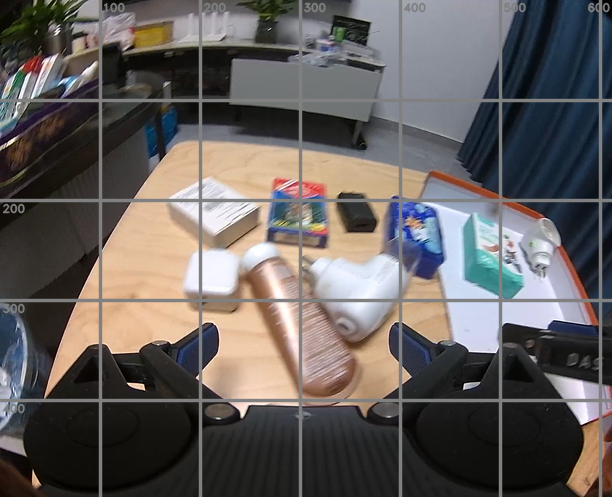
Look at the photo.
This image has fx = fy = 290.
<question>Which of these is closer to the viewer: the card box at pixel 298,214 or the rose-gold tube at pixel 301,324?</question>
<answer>the rose-gold tube</answer>
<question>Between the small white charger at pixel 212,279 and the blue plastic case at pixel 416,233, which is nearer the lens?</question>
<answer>the small white charger</answer>
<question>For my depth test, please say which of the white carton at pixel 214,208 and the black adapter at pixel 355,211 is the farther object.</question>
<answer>the black adapter</answer>
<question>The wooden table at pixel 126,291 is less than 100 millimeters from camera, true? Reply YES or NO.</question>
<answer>NO</answer>
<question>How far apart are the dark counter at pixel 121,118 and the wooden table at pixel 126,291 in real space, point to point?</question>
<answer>278 millimeters</answer>
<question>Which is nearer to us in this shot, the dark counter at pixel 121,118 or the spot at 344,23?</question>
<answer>the dark counter at pixel 121,118</answer>
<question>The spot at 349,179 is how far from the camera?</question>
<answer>373 millimeters</answer>
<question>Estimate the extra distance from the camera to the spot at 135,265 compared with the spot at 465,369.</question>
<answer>138 millimeters</answer>
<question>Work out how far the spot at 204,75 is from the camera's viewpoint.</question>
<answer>1064 millimeters</answer>
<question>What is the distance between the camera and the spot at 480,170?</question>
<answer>1333 millimeters</answer>
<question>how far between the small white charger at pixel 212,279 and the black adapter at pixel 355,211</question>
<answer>164 millimeters</answer>
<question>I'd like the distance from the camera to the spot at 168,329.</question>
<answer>194 millimeters</answer>
